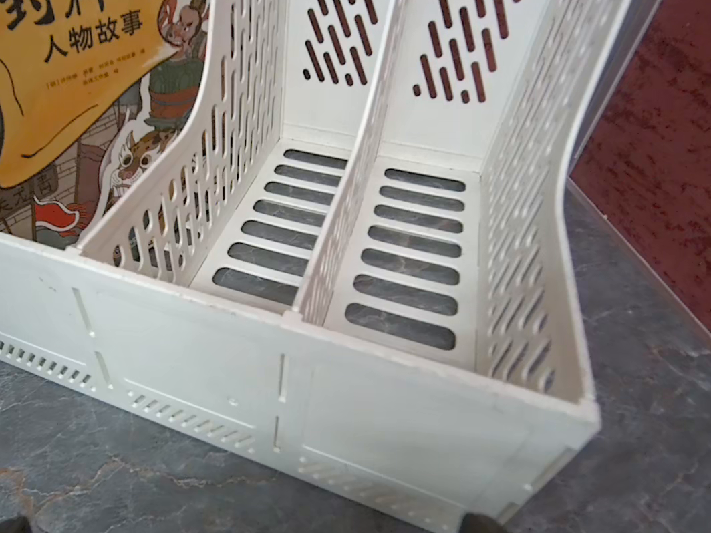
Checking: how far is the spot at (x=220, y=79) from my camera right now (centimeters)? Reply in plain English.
From where the picture was taken, the spot at (x=220, y=79) is about 23.5 cm away.
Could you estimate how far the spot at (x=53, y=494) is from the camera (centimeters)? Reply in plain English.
The z-distance from the camera to the spot at (x=53, y=494) is 16.3 cm.
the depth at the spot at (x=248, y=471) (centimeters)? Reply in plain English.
The spot at (x=248, y=471) has a depth from the camera of 19.0 cm.
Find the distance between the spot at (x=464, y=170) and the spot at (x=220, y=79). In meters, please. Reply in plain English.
A straight line from the spot at (x=464, y=170) to the spot at (x=220, y=79) would be 0.195 m long.
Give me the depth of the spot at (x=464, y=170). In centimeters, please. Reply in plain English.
The camera sees the spot at (x=464, y=170) at a depth of 36.2 cm.
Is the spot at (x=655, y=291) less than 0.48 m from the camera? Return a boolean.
true
